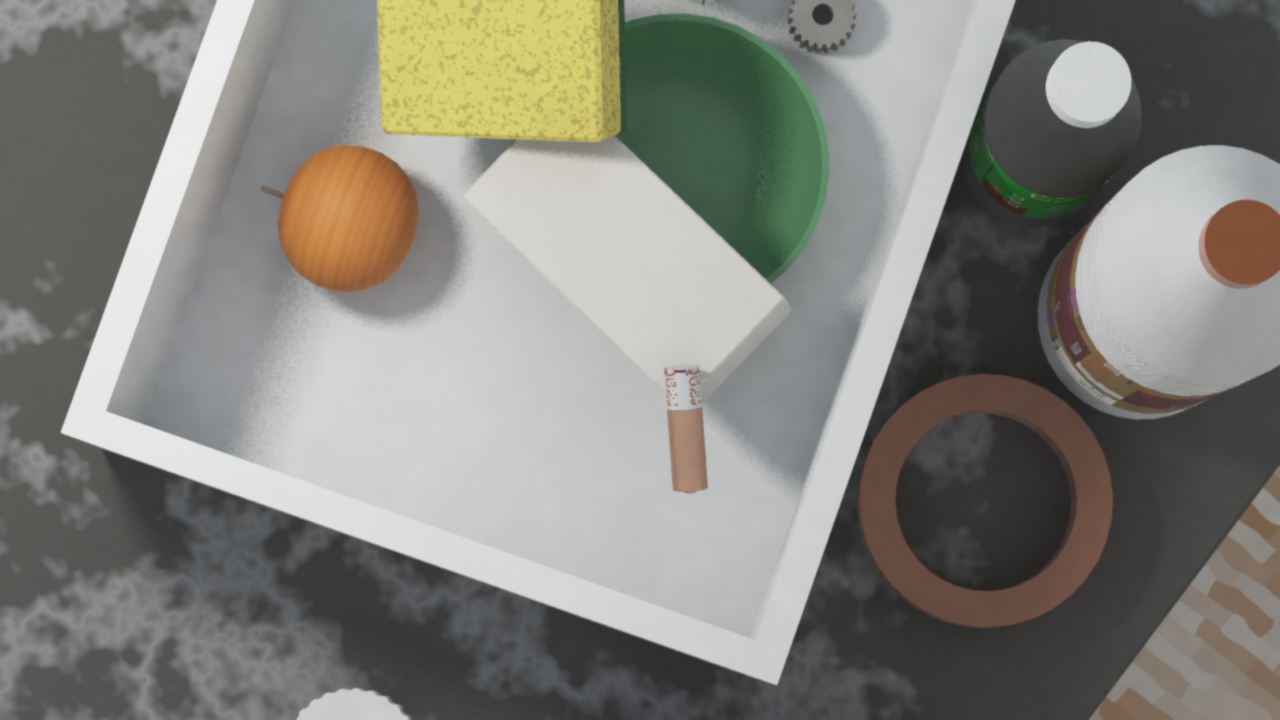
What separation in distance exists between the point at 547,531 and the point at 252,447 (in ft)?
0.427

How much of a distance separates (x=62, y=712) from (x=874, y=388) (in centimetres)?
38.1

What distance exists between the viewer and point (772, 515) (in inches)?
68.25

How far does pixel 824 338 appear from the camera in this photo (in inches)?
68.46

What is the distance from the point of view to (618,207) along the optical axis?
1663 mm

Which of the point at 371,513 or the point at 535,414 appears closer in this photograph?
the point at 371,513

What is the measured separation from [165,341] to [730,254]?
24.6 cm

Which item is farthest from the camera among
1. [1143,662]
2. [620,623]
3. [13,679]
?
[1143,662]

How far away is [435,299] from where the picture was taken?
5.711 feet

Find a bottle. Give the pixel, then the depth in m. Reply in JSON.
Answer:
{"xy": [1052, 132], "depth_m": 1.565}

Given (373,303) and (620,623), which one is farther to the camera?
(373,303)

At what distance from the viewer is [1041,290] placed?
5.703ft

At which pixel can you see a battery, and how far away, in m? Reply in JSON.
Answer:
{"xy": [685, 428], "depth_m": 1.638}

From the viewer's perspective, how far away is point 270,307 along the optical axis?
1.741 metres

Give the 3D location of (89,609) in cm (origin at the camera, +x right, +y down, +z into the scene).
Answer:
(-23.3, 10.6, 173.4)

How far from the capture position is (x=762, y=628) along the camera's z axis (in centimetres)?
161.3

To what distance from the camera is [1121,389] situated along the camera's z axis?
1630 millimetres

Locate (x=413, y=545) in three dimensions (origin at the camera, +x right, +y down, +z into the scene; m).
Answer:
(-0.089, 0.073, 1.616)

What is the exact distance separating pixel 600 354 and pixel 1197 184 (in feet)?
1.123
